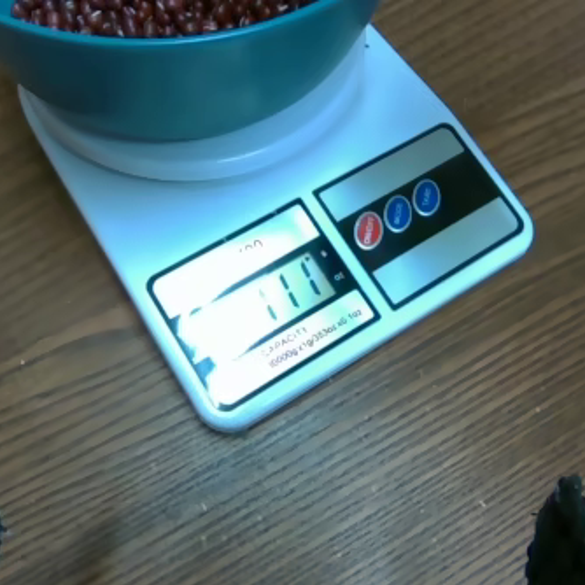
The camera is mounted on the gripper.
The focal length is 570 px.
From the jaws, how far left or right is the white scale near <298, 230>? right by 0.9cm
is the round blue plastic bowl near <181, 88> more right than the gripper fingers no
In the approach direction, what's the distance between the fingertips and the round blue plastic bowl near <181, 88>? about 10.0cm
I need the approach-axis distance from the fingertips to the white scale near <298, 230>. about 13.7cm
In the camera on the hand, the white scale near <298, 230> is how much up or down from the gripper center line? up by 0.7cm
